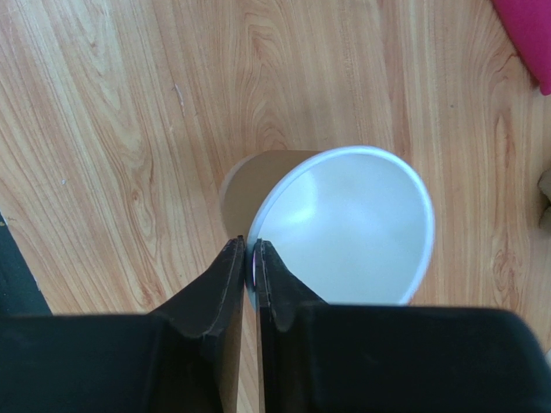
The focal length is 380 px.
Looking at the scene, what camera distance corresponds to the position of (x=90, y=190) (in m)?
0.22

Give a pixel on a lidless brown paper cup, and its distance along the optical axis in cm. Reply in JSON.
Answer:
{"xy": [344, 224], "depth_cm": 19.2}

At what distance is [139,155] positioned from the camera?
22.1 cm

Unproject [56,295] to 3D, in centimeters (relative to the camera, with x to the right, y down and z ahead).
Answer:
(-13.9, 5.7, 22.8)

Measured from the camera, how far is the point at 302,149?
0.26m

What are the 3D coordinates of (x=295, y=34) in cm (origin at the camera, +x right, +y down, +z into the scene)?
(1.2, -10.7, 23.3)

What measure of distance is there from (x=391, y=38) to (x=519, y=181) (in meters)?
0.18

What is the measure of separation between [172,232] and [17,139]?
103 millimetres

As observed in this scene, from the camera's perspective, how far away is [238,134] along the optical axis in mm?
239

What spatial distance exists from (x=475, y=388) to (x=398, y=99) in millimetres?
266

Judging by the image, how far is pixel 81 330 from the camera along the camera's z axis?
0.03 meters

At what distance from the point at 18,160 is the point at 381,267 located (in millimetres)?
202

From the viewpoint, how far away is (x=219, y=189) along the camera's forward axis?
9.66 inches

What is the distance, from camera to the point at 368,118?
0.27 m

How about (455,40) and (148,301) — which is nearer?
(148,301)

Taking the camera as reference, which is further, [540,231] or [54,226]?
[540,231]

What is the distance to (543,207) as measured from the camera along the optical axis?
0.36m

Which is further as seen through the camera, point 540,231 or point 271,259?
point 540,231
